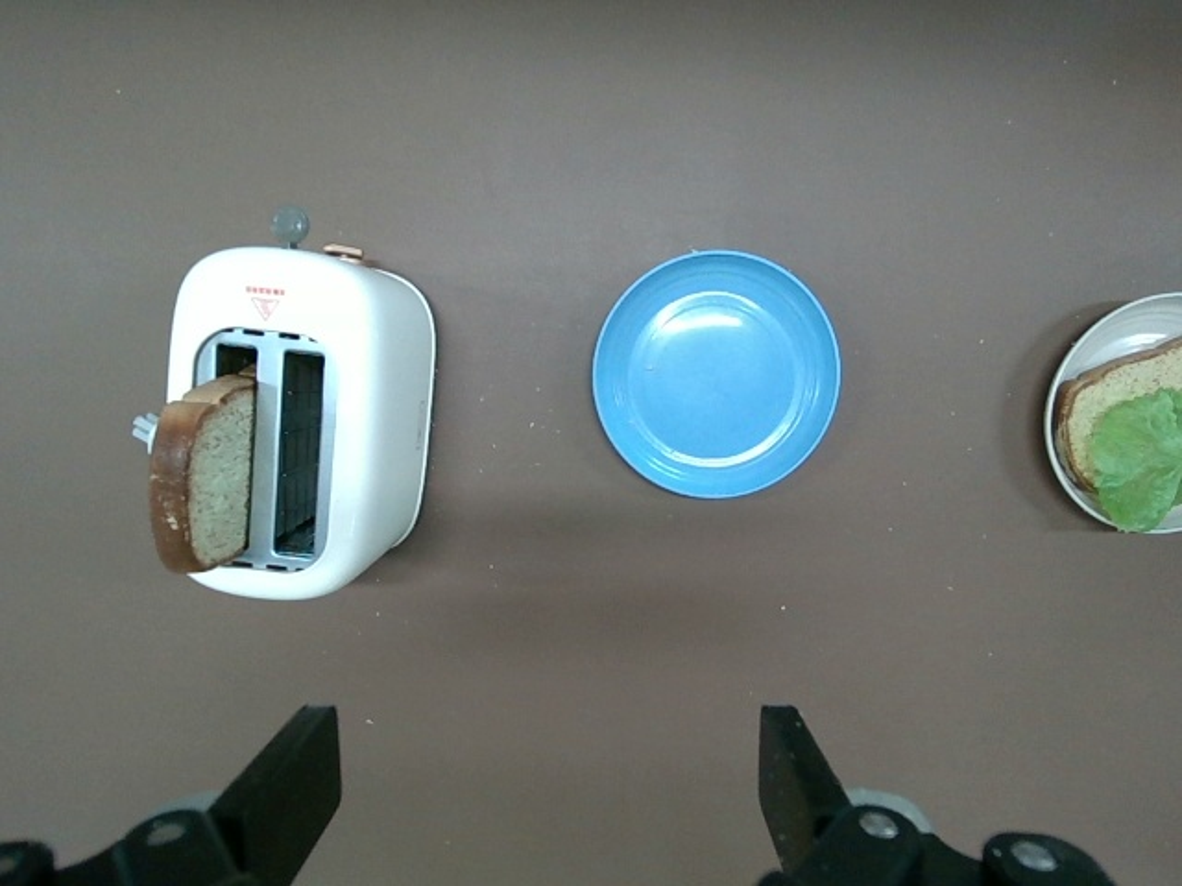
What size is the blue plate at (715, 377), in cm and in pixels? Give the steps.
True size ≈ 19.7 cm
Edges: (716, 251), (716, 497)
Size in the image = 497 - 251 = 246 px
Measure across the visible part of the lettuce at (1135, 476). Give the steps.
True size ≈ 10.6 cm
Edges: (1135, 399), (1135, 530)
Size in the image = 530 - 399 = 131 px
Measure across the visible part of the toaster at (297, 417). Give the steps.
True size ≈ 21.6 cm
Edges: (283, 598), (310, 252)
Size in the image = √((310 - 283)² + (598 - 252)²) = 347 px
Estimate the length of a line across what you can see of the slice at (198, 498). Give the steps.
True size ≈ 10.4 cm
Edges: (195, 570), (205, 384)
Size in the image = √((205 - 195)² + (570 - 384)²) = 186 px
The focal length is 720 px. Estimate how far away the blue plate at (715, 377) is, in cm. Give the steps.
Distance = focal length · true size / size in the image = 720 · 19.7 / 246 = 57.7 cm
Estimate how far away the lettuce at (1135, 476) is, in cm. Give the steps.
Distance = focal length · true size / size in the image = 720 · 10.6 / 131 = 58.3 cm
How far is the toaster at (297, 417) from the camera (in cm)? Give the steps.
Distance = focal length · true size / size in the image = 720 · 21.6 / 347 = 44.8 cm
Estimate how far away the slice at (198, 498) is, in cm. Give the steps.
Distance = focal length · true size / size in the image = 720 · 10.4 / 186 = 40.3 cm
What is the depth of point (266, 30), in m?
0.56
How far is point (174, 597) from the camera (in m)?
0.62
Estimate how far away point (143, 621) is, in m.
0.62
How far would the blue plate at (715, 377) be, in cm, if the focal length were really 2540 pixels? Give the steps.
Distance = focal length · true size / size in the image = 2540 · 19.7 / 246 = 203.4 cm
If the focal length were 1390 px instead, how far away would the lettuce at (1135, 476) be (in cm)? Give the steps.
Distance = focal length · true size / size in the image = 1390 · 10.6 / 131 = 112.5 cm
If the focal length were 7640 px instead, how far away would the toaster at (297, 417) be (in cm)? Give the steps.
Distance = focal length · true size / size in the image = 7640 · 21.6 / 347 = 475.6 cm
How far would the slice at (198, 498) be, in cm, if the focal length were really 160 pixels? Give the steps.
Distance = focal length · true size / size in the image = 160 · 10.4 / 186 = 8.9 cm
